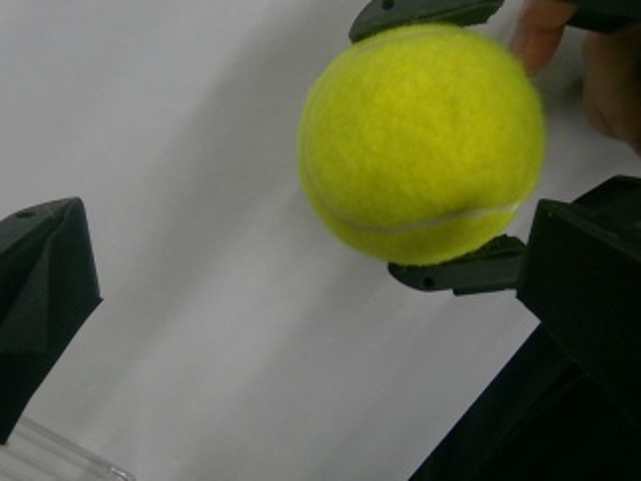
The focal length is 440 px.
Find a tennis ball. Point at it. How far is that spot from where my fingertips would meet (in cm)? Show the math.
Where the fingertips would meet: at (307, 221), depth ≈ 10.8 cm
Tennis ball: at (421, 133), depth ≈ 9.4 cm
Ahead = object depth - fingertip depth = 9.4 - 10.8 = -1.4 cm
Right of the fingertips ≈ 2.4 cm
Down from the fingertips ≈ -1.9 cm
Straight-line distance = sqrt(ahead^2 + right^2 + down^2) = sqrt((-1.4)^2 + 2.4^2 + (-1.9)^2) = 3.4 cm
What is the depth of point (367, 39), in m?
0.111
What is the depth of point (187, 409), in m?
0.205
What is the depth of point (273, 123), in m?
0.184
